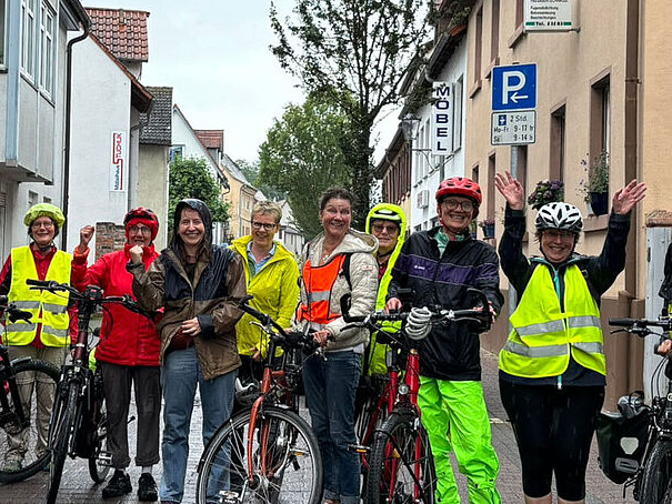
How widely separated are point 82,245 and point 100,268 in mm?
1485

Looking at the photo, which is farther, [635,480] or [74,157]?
[74,157]

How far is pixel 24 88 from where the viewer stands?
19.8 metres

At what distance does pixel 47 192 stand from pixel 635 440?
78.2 ft

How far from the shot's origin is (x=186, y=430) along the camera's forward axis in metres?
7.75

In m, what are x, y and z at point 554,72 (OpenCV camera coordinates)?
(3.00, -2.48, 18.52)

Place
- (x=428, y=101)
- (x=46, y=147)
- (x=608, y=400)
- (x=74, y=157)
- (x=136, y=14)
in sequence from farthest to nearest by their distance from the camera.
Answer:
(x=136, y=14) → (x=74, y=157) → (x=428, y=101) → (x=46, y=147) → (x=608, y=400)

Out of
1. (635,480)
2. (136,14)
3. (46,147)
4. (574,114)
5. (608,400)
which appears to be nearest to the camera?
(635,480)

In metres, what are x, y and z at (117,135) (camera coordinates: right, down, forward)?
(-6.38, -3.39, 38.19)

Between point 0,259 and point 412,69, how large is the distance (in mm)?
9274

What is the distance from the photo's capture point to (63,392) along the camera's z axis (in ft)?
25.1

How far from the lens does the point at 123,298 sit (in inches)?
316

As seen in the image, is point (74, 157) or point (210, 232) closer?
point (210, 232)

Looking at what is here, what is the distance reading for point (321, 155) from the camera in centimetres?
6520

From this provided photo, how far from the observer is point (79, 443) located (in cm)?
832

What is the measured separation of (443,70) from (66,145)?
967 cm

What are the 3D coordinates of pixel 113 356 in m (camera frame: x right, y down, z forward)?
(-1.38, 0.65, 8.17)

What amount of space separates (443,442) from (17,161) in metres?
13.2

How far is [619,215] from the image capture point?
6.57m

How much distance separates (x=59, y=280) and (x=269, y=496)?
3420mm

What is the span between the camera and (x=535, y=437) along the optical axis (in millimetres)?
6731

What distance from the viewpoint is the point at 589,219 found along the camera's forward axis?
16123 millimetres

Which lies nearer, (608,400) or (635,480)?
(635,480)
